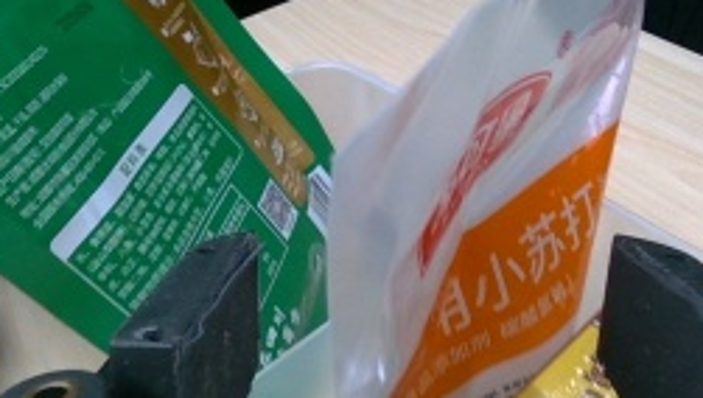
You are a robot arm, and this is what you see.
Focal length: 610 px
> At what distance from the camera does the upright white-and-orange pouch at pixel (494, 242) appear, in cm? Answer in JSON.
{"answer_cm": 11.9}
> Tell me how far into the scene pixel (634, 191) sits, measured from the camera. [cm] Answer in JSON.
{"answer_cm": 33.1}
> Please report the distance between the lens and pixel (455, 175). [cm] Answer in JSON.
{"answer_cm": 11.8}
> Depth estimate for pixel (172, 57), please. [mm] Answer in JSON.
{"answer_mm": 215}
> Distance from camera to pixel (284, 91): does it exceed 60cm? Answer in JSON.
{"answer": false}
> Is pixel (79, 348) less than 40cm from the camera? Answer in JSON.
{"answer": true}
